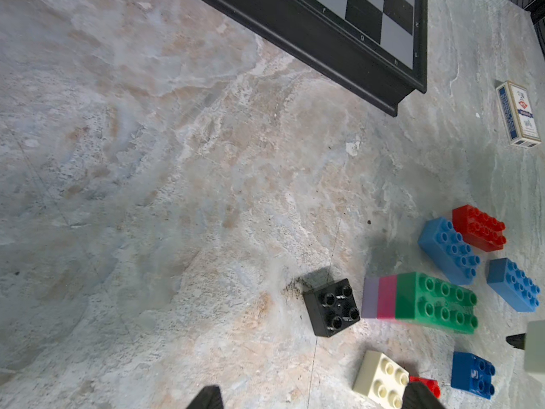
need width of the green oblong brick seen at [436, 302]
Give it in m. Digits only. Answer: 0.031
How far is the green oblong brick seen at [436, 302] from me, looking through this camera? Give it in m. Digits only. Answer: 0.208
